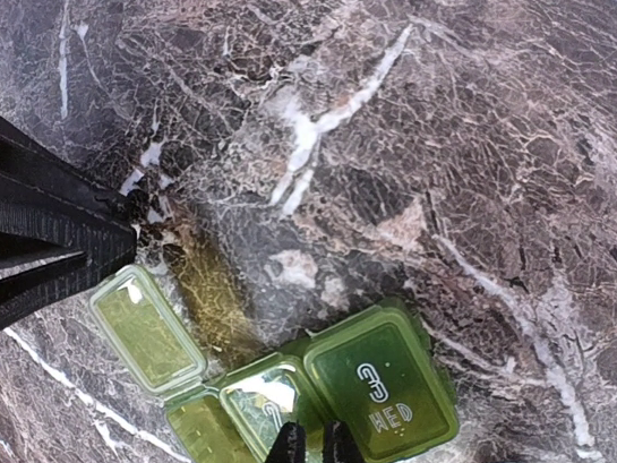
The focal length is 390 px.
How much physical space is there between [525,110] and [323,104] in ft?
0.200

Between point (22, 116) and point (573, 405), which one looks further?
point (22, 116)

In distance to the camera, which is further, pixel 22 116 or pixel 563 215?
pixel 22 116

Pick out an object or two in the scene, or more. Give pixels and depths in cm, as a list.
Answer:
- WED lid (379, 400): 8.8 cm

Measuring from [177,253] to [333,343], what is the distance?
68mm

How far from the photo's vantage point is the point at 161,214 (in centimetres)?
13.2

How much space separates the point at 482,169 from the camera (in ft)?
0.336

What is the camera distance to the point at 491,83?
0.327ft

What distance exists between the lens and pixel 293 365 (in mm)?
95

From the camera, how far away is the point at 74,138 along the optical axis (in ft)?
0.469

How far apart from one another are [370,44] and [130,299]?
107 millimetres

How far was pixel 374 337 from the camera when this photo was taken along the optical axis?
0.292 ft

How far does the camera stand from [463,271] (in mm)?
106

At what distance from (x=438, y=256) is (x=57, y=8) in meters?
0.207

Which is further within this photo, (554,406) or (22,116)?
(22,116)

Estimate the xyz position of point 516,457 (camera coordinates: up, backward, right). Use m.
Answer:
(-0.076, -0.103, 0.071)

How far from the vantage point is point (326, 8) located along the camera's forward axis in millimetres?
111

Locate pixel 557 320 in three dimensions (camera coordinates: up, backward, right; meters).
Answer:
(-0.027, -0.098, 0.075)
